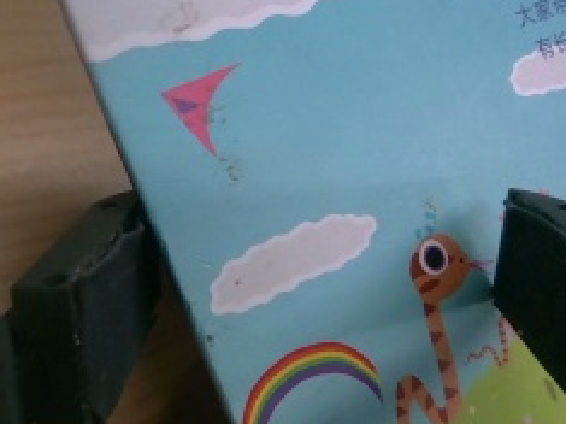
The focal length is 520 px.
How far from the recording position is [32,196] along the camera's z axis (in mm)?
140

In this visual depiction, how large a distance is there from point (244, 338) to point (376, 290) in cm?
2.5

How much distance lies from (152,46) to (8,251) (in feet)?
0.250

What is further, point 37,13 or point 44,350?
point 37,13

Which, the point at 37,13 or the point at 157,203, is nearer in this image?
the point at 157,203

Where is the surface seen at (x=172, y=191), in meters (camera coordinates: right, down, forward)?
(-0.017, -0.003, 0.082)

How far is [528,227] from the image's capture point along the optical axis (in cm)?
8.8

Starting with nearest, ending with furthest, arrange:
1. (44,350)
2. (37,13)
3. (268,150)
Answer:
(44,350), (268,150), (37,13)

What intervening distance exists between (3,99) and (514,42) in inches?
5.47

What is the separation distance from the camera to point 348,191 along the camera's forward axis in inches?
3.62

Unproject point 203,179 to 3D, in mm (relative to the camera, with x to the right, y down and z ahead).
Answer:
(-13, -5, 84)

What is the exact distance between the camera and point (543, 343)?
0.285 ft

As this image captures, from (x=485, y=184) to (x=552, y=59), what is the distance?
4.0 cm

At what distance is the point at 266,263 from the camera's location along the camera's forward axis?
86 mm

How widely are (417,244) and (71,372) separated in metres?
0.061

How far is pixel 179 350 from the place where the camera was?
0.446 feet

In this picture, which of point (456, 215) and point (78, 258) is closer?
point (78, 258)

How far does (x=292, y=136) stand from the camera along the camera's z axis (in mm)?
89

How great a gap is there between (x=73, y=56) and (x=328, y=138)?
0.403ft

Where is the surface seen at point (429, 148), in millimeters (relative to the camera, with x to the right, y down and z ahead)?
(28, -12, 98)

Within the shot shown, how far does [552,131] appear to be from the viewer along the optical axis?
0.115m

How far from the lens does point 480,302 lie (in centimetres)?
10.0

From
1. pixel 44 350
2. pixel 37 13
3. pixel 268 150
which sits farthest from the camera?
pixel 37 13
